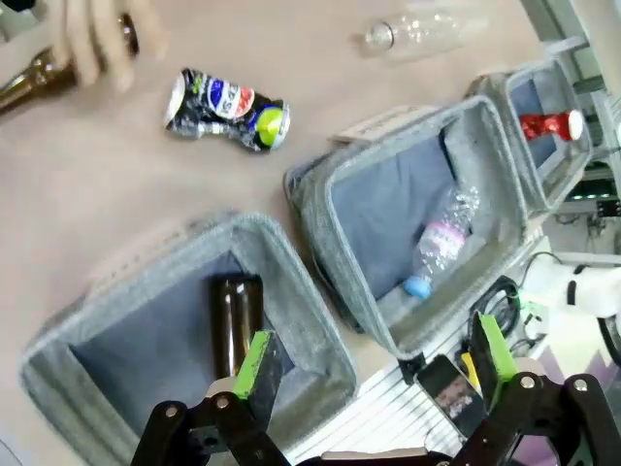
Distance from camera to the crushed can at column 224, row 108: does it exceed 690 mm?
No.
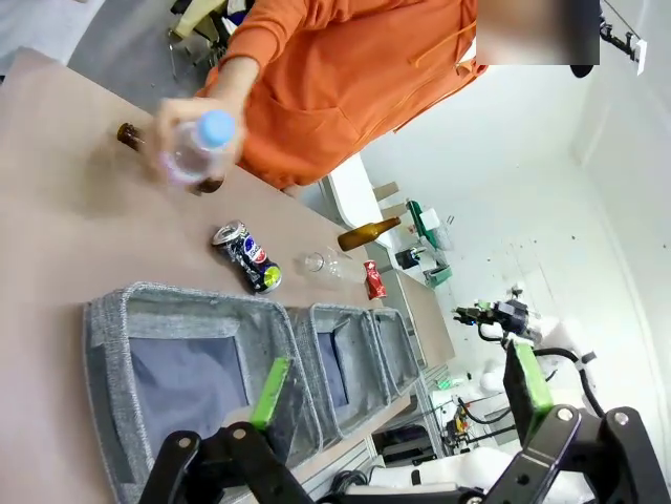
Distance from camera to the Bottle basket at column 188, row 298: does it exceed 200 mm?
Yes.
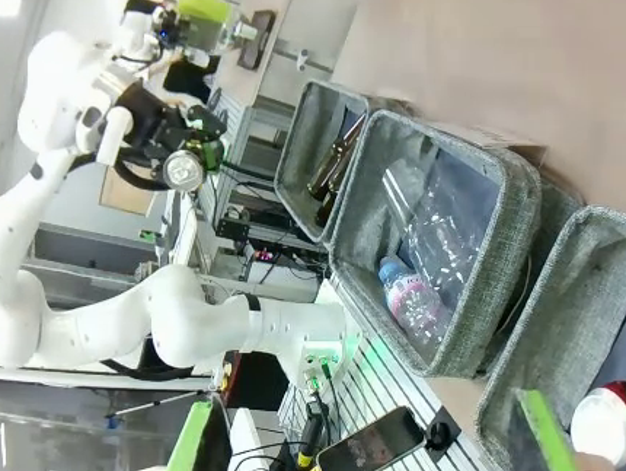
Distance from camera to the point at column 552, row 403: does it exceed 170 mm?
Yes.
